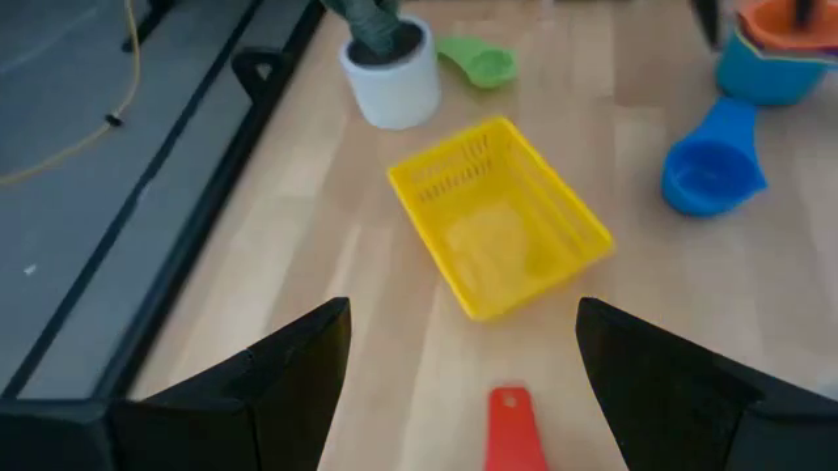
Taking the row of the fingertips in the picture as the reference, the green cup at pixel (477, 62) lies above it.
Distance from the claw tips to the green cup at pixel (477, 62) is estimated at 17 inches.
